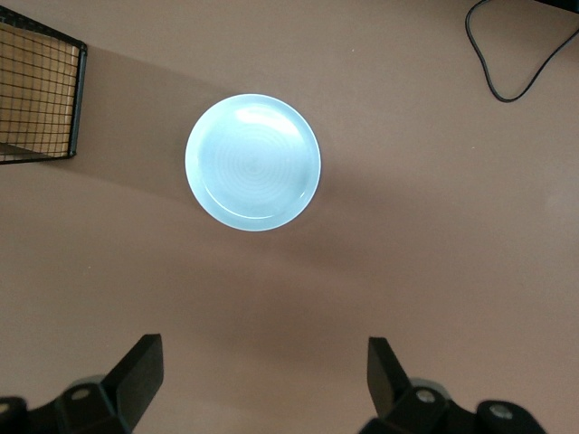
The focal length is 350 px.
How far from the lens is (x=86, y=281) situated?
0.55 meters

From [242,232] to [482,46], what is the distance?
40.7 centimetres

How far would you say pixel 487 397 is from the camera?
0.56 metres

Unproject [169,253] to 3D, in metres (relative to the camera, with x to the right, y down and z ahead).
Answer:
(-0.185, 0.054, 0.530)

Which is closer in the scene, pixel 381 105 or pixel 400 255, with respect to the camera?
pixel 381 105

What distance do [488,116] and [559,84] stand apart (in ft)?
0.31

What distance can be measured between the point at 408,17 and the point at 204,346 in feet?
1.84

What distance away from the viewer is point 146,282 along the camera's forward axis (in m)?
0.54

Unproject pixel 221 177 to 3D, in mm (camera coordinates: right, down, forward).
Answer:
(-100, -58, 498)

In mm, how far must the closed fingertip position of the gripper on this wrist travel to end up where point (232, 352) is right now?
438

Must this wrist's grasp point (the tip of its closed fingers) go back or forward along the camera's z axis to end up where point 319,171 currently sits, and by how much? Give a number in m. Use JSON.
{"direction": "forward", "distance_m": 0.315}

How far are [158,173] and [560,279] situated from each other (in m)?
0.61

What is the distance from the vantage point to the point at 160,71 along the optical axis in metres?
0.47

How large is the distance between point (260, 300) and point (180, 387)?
21.3 centimetres

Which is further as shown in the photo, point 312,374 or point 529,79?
point 312,374

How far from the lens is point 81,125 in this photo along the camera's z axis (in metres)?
0.49

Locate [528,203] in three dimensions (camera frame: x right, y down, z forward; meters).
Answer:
(0.334, -0.020, 0.489)

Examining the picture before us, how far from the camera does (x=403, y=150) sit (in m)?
0.48

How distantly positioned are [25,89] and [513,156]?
2.106ft

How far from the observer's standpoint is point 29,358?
58.3cm

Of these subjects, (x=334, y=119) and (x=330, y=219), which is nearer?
(x=334, y=119)

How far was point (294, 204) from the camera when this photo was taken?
495 mm

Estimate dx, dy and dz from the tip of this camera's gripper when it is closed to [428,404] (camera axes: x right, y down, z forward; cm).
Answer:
(5.0, -0.6, -6.4)

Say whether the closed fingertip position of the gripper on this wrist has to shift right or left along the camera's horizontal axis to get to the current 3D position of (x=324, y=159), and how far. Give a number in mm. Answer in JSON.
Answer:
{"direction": "right", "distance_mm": 56}

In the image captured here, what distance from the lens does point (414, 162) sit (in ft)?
1.58
